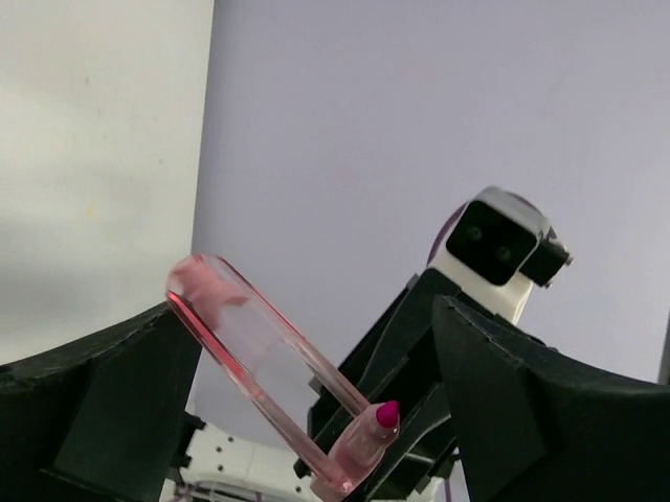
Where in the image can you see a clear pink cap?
[258,364]

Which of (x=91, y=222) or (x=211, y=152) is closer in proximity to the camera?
(x=91, y=222)

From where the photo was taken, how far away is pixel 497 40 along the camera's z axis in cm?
71.7

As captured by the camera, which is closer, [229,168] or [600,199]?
[600,199]

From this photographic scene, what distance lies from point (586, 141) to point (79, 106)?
0.762 meters

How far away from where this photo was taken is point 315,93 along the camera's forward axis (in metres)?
0.771

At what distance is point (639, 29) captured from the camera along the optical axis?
67.0 centimetres

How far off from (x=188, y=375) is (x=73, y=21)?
1.601ft

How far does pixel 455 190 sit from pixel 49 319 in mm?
643

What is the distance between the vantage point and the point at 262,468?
52.0 cm

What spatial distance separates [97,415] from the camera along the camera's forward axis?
8.2 centimetres

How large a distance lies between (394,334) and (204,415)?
31.18 inches

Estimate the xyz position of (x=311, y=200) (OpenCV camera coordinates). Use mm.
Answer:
(-45, -104, 787)

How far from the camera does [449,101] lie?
739mm

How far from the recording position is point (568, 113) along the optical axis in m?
0.703

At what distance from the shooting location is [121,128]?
1.771ft

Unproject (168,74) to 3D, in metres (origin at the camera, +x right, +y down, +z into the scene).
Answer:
(-0.257, -0.277, 0.626)

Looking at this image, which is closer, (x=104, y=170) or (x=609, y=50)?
(x=104, y=170)
